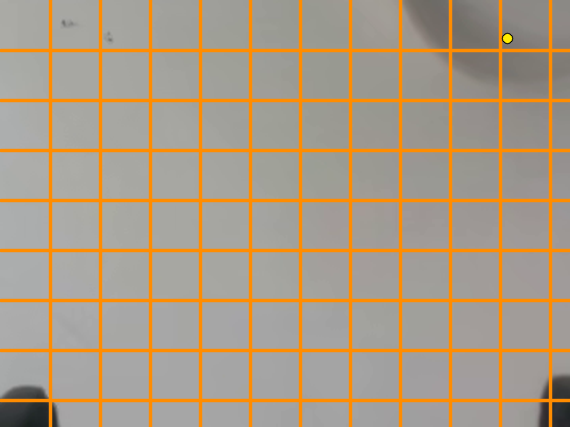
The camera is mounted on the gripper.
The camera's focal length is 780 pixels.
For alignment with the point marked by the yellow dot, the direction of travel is right.
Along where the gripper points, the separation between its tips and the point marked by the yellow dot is 4in.
